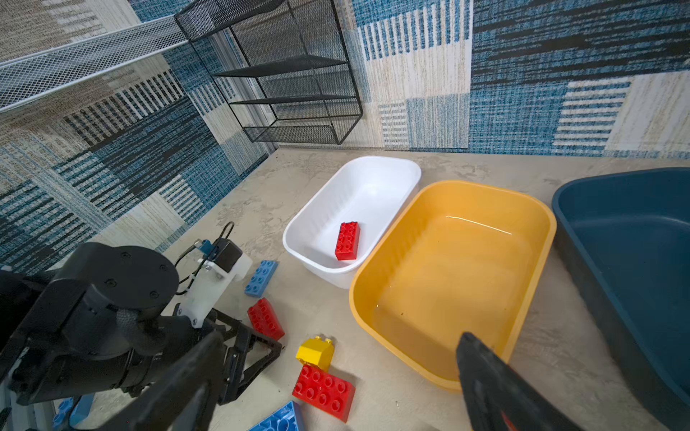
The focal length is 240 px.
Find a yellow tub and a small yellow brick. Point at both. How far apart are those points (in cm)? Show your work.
Yellow tub: at (446, 279), depth ≈ 32.6 cm
Small yellow brick: at (314, 352), depth ≈ 28.6 cm
Offset across the image ≈ 18.7 cm
Depth offset = 32.6 − 28.6 = 4.0 cm
Distance = √(offset across the image² + depth offset²) = √(18.7² + 4.0²) = 19.1 cm
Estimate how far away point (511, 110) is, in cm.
44.6
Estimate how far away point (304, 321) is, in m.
0.353
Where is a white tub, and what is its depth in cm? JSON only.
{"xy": [372, 187], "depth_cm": 50.9}
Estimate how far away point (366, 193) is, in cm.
50.6
